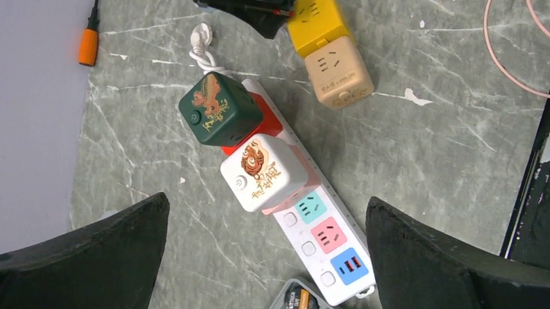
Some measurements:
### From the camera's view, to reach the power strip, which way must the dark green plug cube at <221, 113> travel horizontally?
right

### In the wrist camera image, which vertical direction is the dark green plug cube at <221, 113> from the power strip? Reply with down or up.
up

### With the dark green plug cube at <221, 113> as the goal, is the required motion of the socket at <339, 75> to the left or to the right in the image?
left

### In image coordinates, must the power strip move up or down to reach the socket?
up

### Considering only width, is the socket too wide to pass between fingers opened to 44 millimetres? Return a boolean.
true

